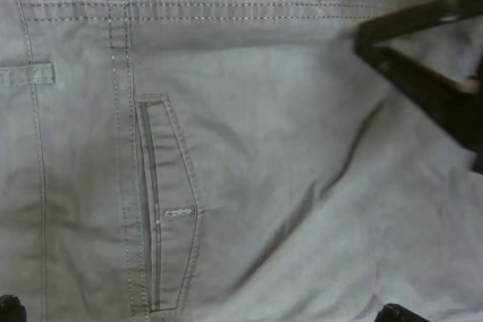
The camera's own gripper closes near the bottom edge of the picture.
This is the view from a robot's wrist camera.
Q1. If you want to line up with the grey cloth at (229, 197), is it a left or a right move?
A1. Right

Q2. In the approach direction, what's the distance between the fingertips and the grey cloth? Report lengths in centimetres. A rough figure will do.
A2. 14 cm

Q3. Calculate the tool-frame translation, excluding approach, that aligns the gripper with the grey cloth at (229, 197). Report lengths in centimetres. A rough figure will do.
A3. Right by 2 cm, then down by 4 cm

